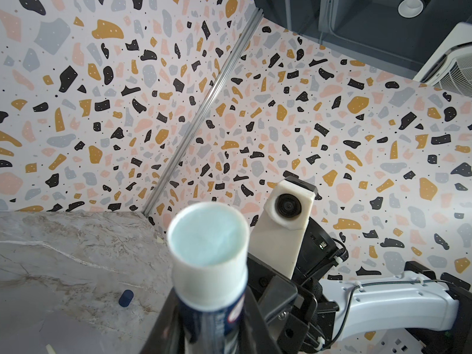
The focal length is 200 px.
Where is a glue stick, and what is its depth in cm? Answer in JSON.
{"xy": [212, 321], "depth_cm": 6.3}
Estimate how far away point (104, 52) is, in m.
0.496
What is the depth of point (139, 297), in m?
0.508
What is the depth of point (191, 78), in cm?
74.2
